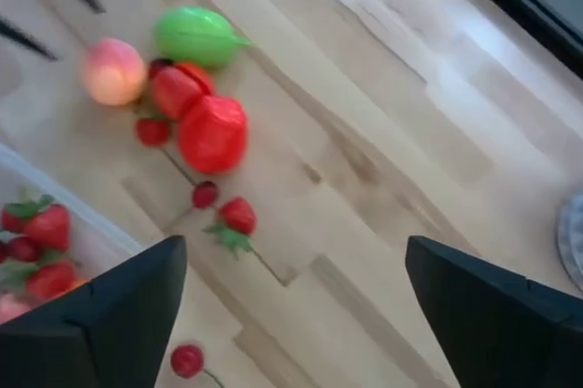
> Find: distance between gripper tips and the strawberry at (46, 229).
23.0 centimeters
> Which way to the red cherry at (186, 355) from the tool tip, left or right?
left
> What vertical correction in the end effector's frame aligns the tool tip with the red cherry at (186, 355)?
down by 14.5 centimeters
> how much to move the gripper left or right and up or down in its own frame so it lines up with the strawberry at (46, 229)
left by 17.7 centimeters, down by 6.1 centimeters
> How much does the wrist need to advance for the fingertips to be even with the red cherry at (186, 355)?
10.0 centimeters
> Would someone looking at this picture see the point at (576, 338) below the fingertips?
yes
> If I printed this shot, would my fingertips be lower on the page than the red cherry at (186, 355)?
no
